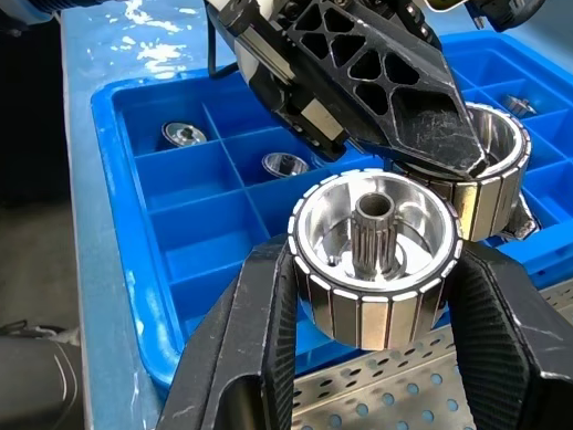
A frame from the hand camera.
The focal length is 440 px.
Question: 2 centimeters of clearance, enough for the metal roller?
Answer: no

